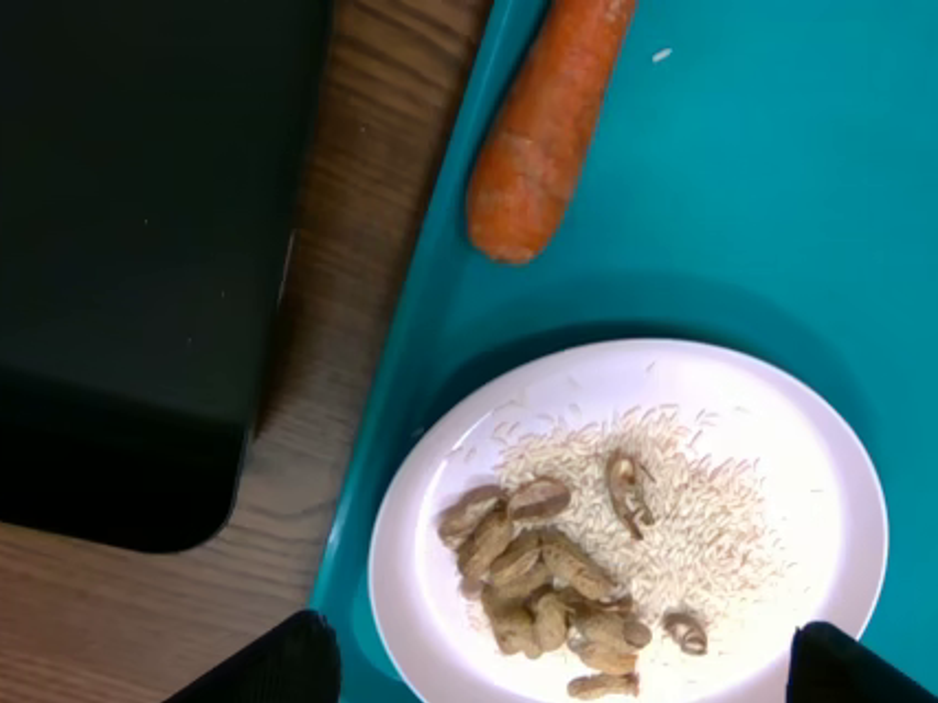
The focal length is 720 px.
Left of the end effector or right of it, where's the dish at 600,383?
right
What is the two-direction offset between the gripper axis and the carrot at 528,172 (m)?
left: 0.010 meters and up: 0.042 meters
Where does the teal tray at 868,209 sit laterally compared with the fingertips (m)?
right: 0.097 meters
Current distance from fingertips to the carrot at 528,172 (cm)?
13.5 centimeters
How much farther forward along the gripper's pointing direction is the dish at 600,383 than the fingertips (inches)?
5.7 inches
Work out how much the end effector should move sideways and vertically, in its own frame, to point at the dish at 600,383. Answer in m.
right: 0.012 meters and down: 0.028 meters
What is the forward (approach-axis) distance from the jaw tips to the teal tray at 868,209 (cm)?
16.0 centimeters
